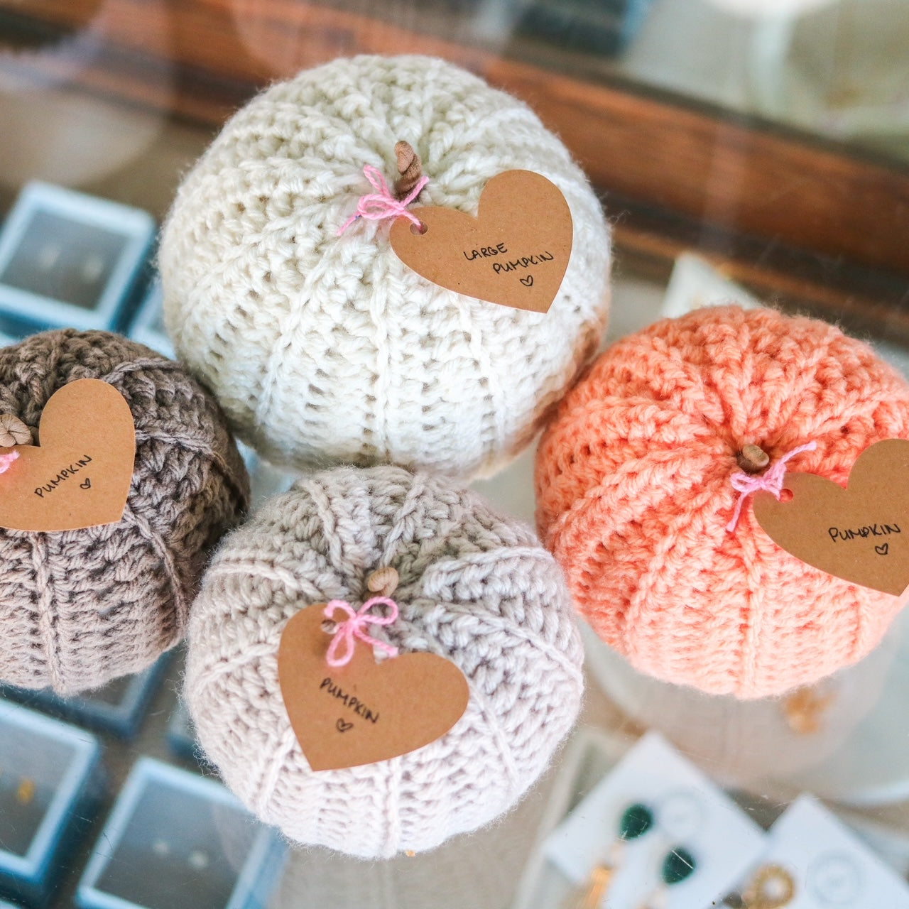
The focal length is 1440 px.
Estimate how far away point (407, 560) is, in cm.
44.1
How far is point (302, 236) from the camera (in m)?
0.448
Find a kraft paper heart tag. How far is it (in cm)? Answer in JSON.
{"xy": [363, 698], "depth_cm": 41.5}
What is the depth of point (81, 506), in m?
0.434
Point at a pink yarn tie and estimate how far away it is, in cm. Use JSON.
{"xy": [763, 481], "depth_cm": 44.1}
